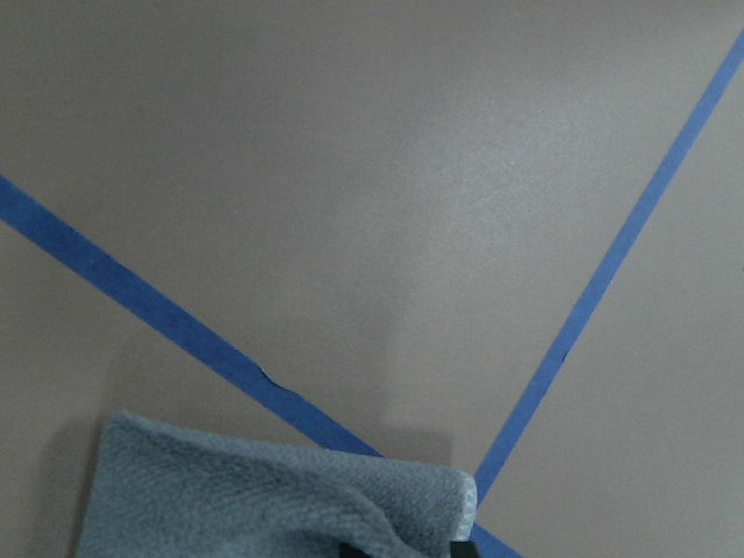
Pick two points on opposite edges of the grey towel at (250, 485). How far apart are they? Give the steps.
Physical size: about 12.6 cm
Opposite edges: (93, 485), (473, 485)
Size in the image = 473 - 93 = 380 px
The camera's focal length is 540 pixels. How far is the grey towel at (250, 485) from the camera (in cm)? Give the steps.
Distance from the camera = focal length * physical size / size in the image = 540 * 12.6 / 380 = 17.9 cm
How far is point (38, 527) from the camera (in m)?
0.161
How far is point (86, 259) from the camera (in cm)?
16.5
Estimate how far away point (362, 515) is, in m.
0.167
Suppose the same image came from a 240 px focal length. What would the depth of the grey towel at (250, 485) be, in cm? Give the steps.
Distance from the camera = focal length * physical size / size in the image = 240 * 12.6 / 380 = 8.0 cm
